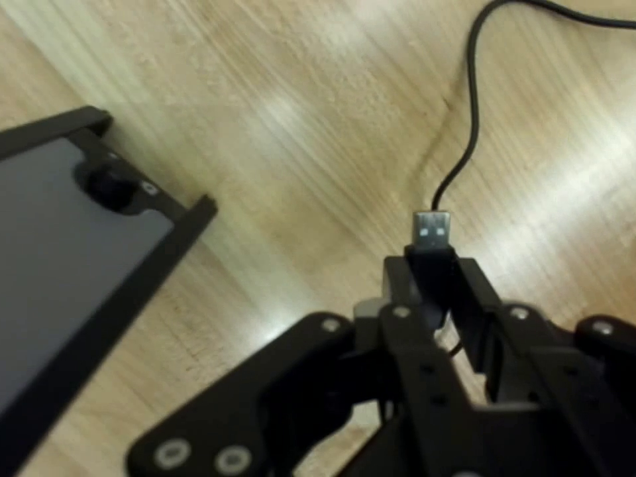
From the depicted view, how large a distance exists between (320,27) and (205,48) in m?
0.05

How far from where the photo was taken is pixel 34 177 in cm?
14.4

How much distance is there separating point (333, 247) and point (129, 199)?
9.5 centimetres

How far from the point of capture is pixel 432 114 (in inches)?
8.13

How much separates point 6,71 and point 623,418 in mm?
238

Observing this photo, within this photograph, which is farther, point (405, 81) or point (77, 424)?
point (77, 424)

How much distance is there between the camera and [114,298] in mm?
130

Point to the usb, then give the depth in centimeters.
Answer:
(431, 228), 16.3 centimeters

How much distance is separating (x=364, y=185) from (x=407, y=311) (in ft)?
0.33

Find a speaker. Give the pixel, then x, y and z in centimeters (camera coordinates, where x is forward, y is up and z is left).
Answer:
(21,265), at (11.8, -0.6, 6.9)

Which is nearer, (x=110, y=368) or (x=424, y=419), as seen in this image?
(x=424, y=419)

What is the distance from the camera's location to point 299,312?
0.780ft

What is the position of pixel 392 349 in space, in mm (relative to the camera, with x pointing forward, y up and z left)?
(103, -24, -16)

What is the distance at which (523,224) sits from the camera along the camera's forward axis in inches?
8.71

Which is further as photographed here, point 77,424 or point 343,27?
point 77,424

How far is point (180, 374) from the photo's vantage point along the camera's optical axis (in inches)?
9.85

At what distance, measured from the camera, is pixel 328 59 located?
200 mm

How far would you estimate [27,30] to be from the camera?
0.20 meters

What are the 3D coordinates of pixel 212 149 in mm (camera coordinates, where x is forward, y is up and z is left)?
(213, 39, 45)
